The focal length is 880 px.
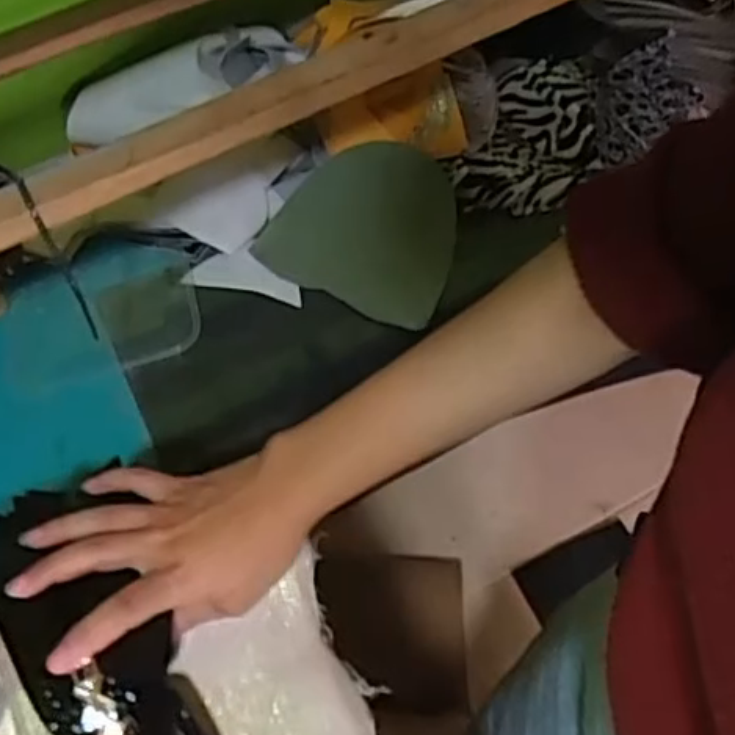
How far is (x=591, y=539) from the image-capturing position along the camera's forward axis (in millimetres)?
1268

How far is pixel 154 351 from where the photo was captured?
736mm

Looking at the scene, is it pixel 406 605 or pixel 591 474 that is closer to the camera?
pixel 406 605

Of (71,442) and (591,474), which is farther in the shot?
(591,474)

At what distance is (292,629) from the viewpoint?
524 millimetres

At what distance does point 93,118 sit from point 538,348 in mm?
539

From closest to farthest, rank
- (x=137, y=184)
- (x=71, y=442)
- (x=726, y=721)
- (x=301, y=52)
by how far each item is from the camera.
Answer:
(x=726, y=721), (x=137, y=184), (x=71, y=442), (x=301, y=52)

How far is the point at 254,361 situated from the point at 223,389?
2.17 inches

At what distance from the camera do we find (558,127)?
762 mm

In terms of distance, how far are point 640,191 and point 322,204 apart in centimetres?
44.2

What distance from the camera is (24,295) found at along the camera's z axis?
782 mm

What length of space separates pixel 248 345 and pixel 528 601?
0.510 m

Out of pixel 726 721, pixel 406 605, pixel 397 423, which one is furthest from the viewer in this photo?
pixel 406 605

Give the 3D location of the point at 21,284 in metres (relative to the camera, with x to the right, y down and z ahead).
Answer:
(-0.320, -0.078, 0.786)

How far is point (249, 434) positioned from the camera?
1.177 m

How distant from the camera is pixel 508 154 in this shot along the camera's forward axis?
0.797 metres

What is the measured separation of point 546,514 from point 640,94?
2.140ft

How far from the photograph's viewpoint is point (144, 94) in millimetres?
790

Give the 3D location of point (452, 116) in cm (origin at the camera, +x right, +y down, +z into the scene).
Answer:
(7.8, -23.2, 78.8)

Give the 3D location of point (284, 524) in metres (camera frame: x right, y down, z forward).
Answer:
(-0.045, 0.080, 0.478)

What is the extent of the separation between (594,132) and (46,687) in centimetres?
60.5

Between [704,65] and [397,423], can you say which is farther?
[704,65]

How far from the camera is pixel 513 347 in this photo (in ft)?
1.424
